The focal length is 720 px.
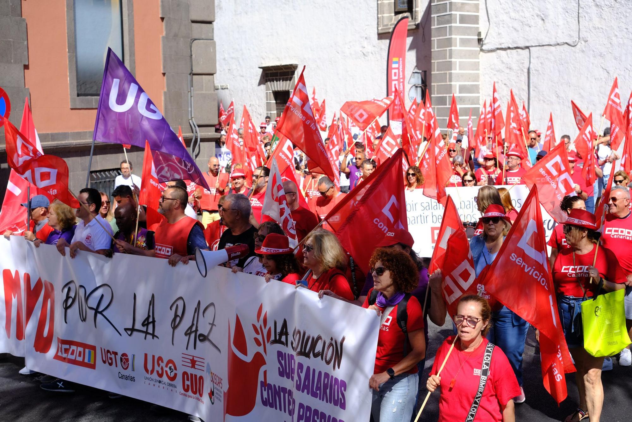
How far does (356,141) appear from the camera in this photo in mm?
12945

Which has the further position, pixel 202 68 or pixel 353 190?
pixel 202 68

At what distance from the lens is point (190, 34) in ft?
49.4

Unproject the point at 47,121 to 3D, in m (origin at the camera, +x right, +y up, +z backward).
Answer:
(-4.61, 1.54, -12.38)

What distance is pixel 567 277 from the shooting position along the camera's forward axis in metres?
5.11

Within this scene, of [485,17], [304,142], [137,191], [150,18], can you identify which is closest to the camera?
[304,142]

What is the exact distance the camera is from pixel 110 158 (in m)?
13.5

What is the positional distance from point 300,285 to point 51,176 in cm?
267

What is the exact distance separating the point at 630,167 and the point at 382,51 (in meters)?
14.5

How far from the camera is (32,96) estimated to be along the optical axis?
1207 centimetres

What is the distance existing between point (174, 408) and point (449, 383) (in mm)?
2399

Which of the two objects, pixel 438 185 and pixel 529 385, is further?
pixel 438 185

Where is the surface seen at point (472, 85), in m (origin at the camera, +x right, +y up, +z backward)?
(4.33, 3.45, -19.88)

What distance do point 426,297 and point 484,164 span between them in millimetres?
7469

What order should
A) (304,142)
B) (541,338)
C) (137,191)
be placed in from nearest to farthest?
(541,338) → (304,142) → (137,191)

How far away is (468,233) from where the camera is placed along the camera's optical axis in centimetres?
640

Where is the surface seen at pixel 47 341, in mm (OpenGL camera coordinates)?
(-2262, -1098, -6059)

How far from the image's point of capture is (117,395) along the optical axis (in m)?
5.79

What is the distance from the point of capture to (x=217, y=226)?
290 inches

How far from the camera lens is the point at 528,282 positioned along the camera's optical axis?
4168 mm

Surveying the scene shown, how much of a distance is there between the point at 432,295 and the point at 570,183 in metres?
4.43

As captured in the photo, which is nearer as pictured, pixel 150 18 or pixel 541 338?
pixel 541 338

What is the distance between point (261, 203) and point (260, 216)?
469 mm
